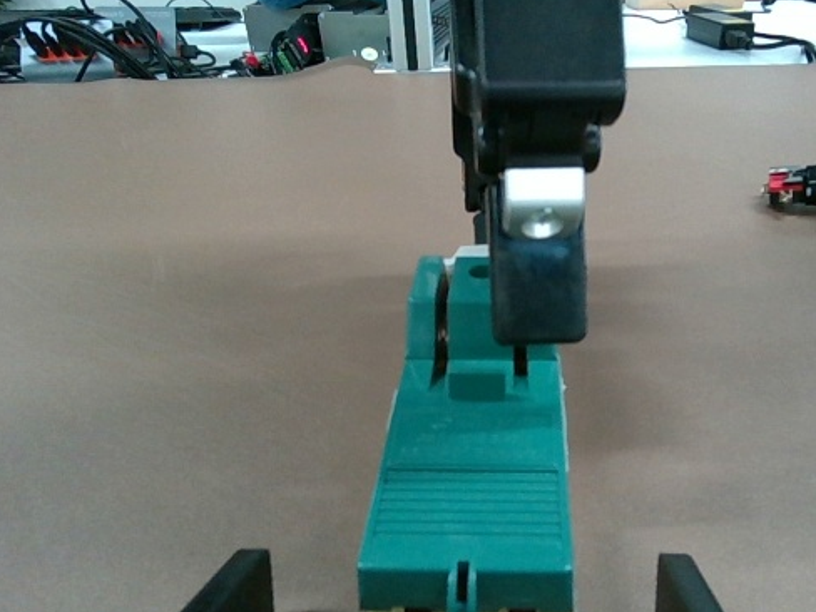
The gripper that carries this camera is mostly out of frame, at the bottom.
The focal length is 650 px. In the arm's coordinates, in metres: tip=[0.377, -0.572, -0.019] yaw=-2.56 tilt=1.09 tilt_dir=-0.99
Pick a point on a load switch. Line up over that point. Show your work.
Load switch: pixel (469, 499)
Spot straight below the gripper: (462, 591)
Offset right in the image ~ 0.004 m
Offset up in the image ~ -0.005 m, after correcting for the viewing angle (in raw pixels, the point is above the landing spot)
Image right, in the arm's axes = (cos(yaw), sin(yaw)) = (cos(-2.56), sin(-2.56)) = (-0.836, -0.549)
Image up, in the arm's axes = (-sin(yaw), cos(yaw)) = (0.549, -0.836)
Move = offset right * image right + offset up * image up = 0.004 * (-0.836, -0.549) + (-0.005) * (0.549, -0.836) = (-0.006, 0.002) m
New position = tip + move = (0.377, -0.572) + (-0.006, 0.002) = (0.371, -0.570) m
Distance to move = sqrt((-0.006)**2 + 0.002**2) = 0.006 m
Lined up before the move (within 0.02 m)? 0.006 < 0.02, so yes
